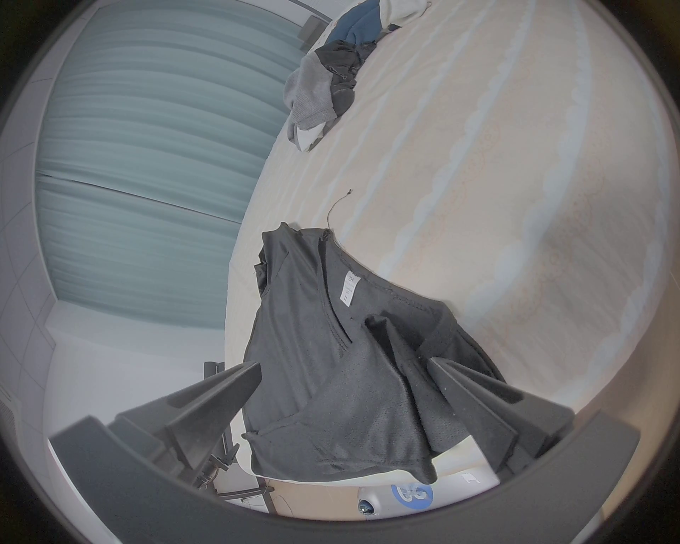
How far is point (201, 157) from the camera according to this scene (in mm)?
1059

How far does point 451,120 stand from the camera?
11.9cm

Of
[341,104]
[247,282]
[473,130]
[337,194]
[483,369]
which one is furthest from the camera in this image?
[247,282]

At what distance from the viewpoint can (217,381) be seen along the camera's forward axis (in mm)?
60

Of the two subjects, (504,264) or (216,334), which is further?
(216,334)

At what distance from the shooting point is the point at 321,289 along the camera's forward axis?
0.217 m

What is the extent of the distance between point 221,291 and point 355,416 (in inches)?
90.68

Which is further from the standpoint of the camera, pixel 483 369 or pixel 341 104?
pixel 341 104

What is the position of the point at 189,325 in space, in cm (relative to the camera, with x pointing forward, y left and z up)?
(201.1, 203.6, -72.8)

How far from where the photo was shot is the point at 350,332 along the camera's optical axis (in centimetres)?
17.2

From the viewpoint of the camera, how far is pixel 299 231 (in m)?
0.303

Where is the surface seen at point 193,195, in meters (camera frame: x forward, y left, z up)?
(1.204, 1.205, 0.629)

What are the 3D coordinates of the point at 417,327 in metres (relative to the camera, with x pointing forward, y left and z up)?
(0.119, -0.054, -0.038)

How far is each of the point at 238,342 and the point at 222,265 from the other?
1468 millimetres

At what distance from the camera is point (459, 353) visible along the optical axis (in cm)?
9.2

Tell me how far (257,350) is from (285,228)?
0.904ft

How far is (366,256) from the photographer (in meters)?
0.179

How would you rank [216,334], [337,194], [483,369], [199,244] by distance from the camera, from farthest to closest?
1. [216,334]
2. [199,244]
3. [337,194]
4. [483,369]

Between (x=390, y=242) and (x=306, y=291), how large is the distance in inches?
5.39

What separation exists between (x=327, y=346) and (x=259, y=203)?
752mm

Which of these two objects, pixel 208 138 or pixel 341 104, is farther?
pixel 208 138

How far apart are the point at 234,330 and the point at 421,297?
78.9cm

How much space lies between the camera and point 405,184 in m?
0.153
